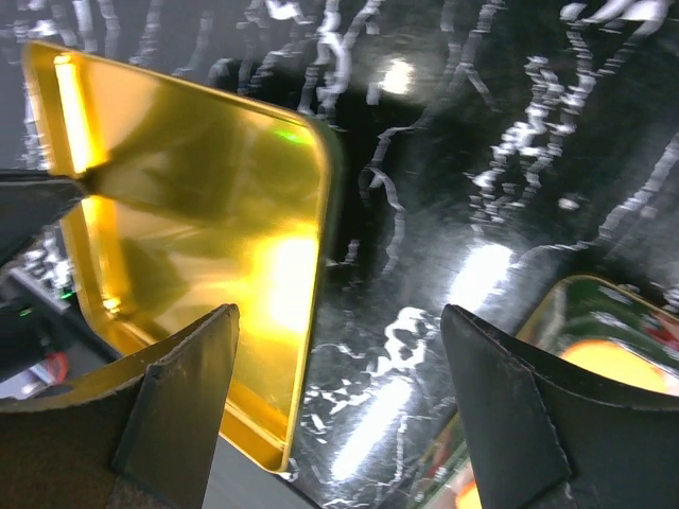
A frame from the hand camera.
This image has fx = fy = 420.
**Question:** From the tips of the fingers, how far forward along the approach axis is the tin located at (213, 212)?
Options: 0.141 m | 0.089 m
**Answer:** 0.089 m

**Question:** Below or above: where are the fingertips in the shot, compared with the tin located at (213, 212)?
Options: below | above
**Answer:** below

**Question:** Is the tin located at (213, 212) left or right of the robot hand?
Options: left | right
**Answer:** left

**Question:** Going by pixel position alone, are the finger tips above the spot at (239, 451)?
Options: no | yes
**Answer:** yes

